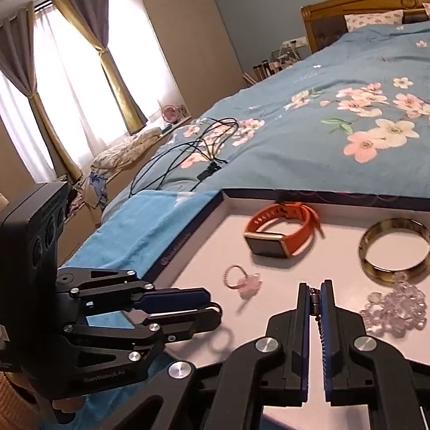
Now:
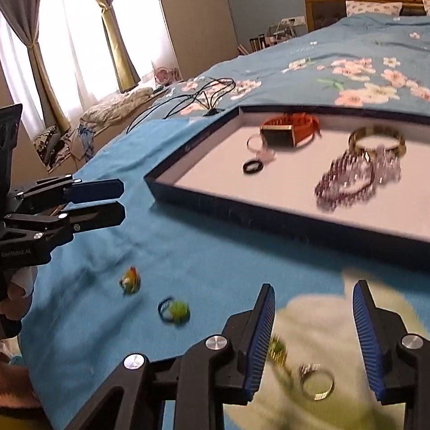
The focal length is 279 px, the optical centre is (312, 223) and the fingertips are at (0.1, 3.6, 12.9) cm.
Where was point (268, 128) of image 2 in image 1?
[253, 237]
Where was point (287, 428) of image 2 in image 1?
out of view
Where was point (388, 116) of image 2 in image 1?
[410, 204]
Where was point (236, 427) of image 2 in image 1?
out of view
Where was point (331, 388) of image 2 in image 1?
out of view
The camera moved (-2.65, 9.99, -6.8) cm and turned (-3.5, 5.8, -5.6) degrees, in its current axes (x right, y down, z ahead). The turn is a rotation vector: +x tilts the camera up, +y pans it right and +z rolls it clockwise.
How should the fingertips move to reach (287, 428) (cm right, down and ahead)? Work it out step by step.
In image 1: out of view, so can't triangulate
Estimated depth ≈ 11.5 cm
Right of the camera ≈ -1.3 cm
Down from the camera ≈ 10.6 cm
Offset = (right, down, depth) − fingertips = (-1.3, 10.6, 11.5) − (0.1, 3.6, 12.9) = (-1.4, 7.0, -1.4) cm
If I closed now, would that point be between the fingertips? no
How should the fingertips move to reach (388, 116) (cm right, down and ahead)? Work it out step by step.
In image 1: (410, 204)
Lens distortion: too large to triangulate
Estimated depth ≈ 29.4 cm
Right of the camera ≈ 8.7 cm
Down from the camera ≈ -12.2 cm
Offset = (right, down, depth) − fingertips = (8.7, -12.2, 29.4) − (0.1, 3.6, 12.9) = (8.6, -15.8, 16.5) cm
If I closed now, would that point be between the fingertips? no
